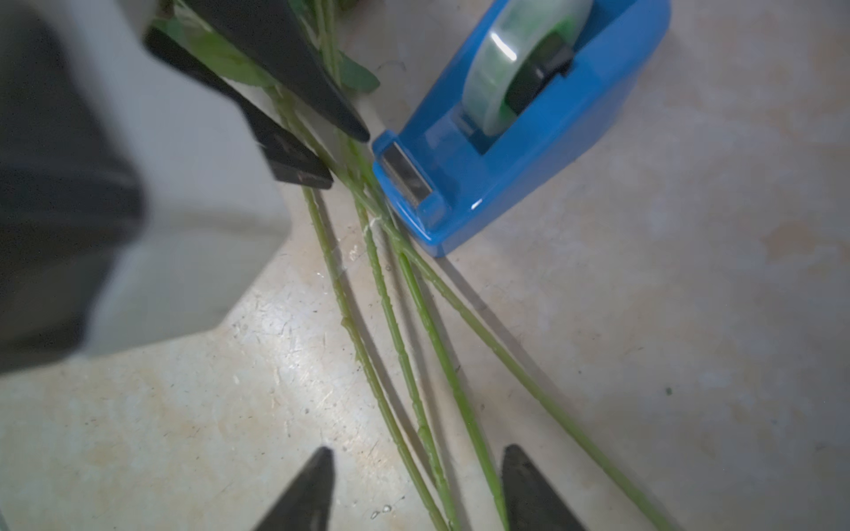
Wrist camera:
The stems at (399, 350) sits 5.8 cm from the gripper's fingertips.
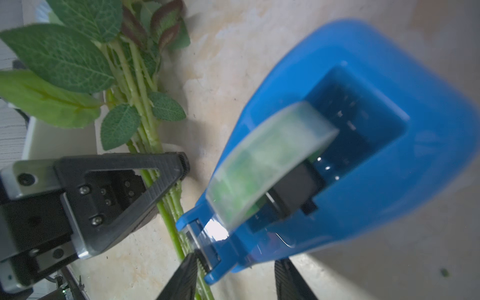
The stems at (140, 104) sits 11.3 cm from the gripper's fingertips.
